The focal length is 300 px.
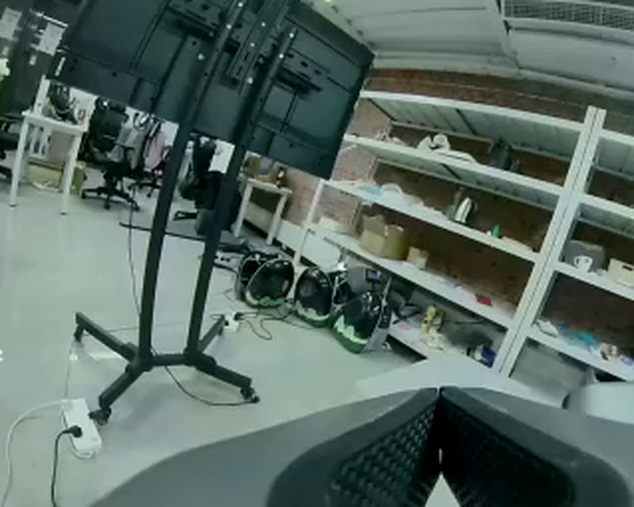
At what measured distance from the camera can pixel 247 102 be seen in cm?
114.9

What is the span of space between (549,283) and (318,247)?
99.86 inches

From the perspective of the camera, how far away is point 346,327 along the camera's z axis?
1.981m

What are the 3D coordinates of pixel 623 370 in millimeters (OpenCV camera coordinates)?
(1485, 653, 940)

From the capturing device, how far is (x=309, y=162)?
52.97 inches

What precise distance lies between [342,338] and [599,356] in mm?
1576

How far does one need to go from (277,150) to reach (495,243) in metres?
1.307

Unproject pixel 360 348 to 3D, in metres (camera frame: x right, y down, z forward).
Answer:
(0.262, 0.626, 1.935)

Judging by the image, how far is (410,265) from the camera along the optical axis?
213.2 cm

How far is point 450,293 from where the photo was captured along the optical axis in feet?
5.767

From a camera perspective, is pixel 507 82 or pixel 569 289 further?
pixel 507 82

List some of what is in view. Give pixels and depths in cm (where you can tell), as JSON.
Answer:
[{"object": "screen stand", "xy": [187, 124], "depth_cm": 101.9}, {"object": "power strip", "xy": [84, 436]}]

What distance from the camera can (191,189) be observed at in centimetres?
345.7

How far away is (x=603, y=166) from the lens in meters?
1.447

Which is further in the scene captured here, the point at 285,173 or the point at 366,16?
the point at 285,173

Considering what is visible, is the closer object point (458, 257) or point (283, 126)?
point (283, 126)

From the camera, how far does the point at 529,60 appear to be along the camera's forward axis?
68.58 inches

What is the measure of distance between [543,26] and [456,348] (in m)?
2.440
